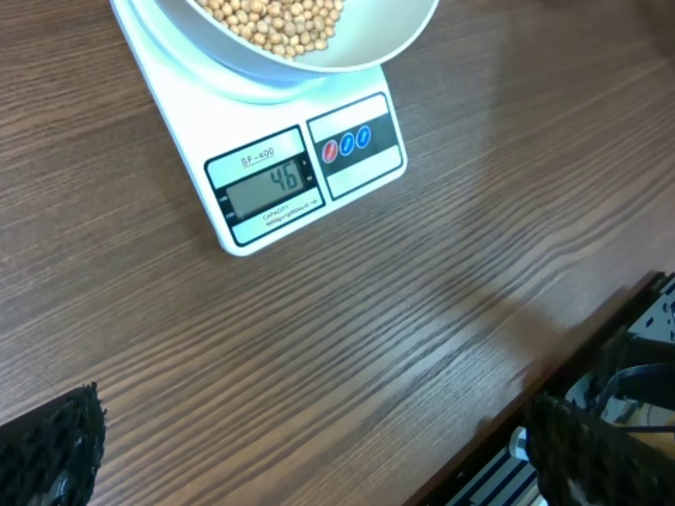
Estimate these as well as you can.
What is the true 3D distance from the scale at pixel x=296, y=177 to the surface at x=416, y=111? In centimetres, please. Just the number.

13.0

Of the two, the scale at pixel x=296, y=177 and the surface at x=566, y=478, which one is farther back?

scale at pixel x=296, y=177

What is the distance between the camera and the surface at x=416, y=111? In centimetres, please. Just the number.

36.0

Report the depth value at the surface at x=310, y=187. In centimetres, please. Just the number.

29.5

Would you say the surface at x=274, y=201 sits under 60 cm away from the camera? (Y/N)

Y

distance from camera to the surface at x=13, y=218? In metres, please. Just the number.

0.229

